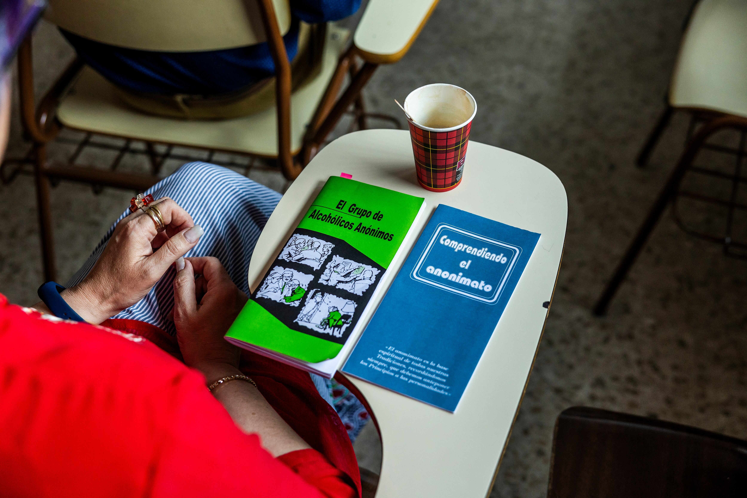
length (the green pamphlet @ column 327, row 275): 19.7cm
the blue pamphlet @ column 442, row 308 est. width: 10.3cm
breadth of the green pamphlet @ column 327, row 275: 10.6cm
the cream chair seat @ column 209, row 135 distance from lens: 104.9cm
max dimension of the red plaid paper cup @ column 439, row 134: 11.0cm
